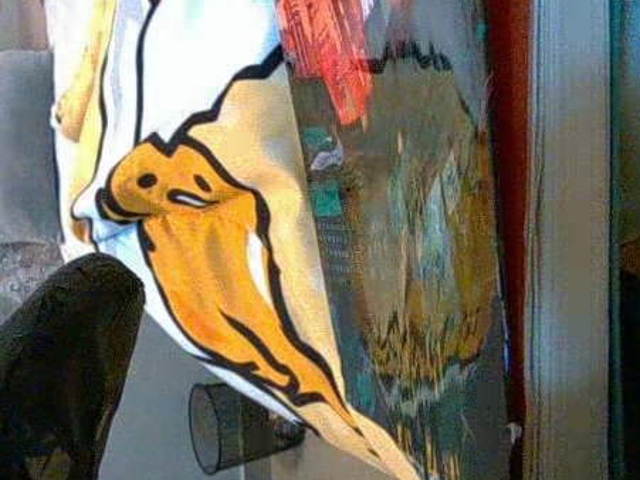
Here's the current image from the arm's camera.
- What's the length of the vector from the spot at pixel (x=427, y=80) to the spot at pixel (x=285, y=280)? Use millimeters. Roughly is fine.
= 163
- Estimate the distance between the camera and the spot at pixel (x=488, y=438). Use millimeters. Roughly is fine.
= 72
- Which has the larger distance to the camera, the spot at pixel (x=427, y=80) or the spot at pixel (x=119, y=117)?
= spot at pixel (x=119, y=117)
- So how far away from us is the spot at pixel (x=559, y=341) in this picture? Use millimeters. Roughly is fine.
= 79
